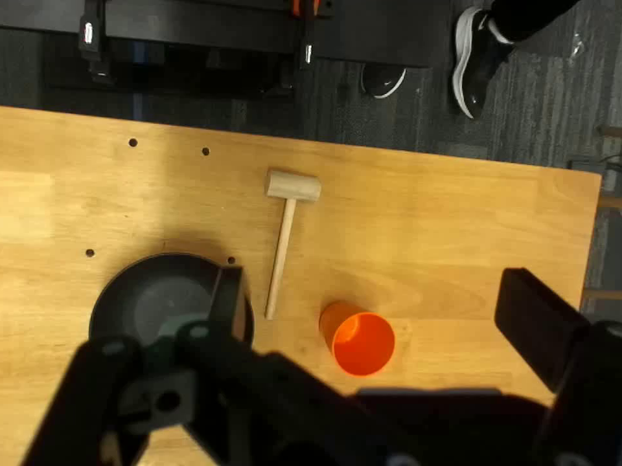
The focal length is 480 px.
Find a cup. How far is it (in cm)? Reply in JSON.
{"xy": [356, 331], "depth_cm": 62.1}
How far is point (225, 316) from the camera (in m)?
0.126
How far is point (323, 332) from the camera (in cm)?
58.8
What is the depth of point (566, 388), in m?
0.089
